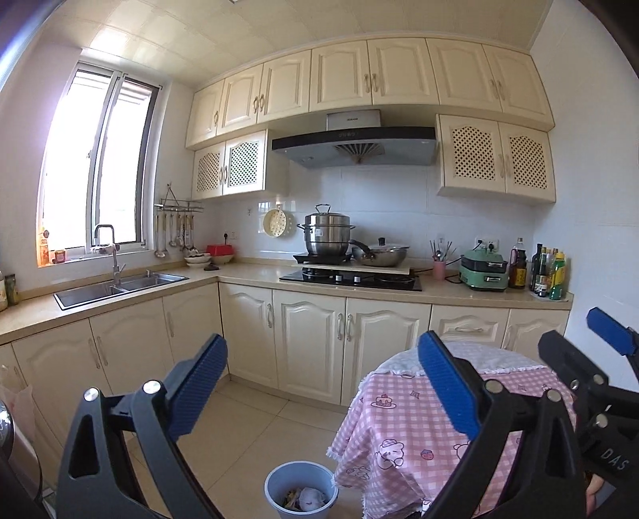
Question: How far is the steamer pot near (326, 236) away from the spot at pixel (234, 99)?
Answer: 126.0 centimeters.

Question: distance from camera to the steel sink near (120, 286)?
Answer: 104.3 centimeters.

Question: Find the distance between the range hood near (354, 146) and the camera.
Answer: 124.4 centimeters.

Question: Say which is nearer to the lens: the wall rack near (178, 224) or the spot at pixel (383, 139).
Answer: The spot at pixel (383, 139).

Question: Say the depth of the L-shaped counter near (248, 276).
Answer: 147.8 centimeters.

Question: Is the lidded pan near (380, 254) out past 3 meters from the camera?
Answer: No.

